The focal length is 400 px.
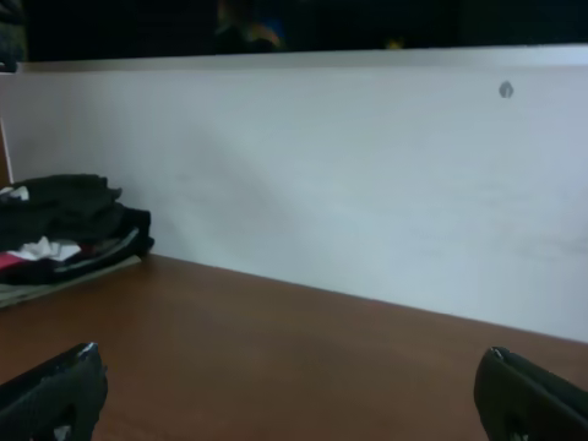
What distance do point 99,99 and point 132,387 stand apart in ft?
1.996

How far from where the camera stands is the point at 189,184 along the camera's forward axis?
77.1cm

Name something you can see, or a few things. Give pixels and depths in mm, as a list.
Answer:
- white wall (393, 184): 618 mm

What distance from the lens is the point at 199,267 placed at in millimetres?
783

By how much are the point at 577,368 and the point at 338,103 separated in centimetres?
48.6

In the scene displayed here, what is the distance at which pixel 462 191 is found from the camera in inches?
22.90

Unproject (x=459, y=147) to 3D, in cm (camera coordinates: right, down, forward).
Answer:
(23.7, -10.4, 56.9)

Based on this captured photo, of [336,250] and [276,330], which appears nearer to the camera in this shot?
[276,330]

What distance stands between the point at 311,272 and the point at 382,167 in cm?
22.5

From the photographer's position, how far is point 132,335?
1.785ft

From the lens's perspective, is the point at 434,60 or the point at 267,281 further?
the point at 267,281

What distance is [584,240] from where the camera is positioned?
0.536 m

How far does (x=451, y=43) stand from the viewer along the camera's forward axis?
599 mm

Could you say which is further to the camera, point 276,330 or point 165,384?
point 276,330

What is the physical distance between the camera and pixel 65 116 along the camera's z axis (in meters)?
0.858

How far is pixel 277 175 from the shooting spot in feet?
2.272

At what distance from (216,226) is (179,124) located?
0.669 ft

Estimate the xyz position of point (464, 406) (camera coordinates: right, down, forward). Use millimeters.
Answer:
(185, 201, 430)
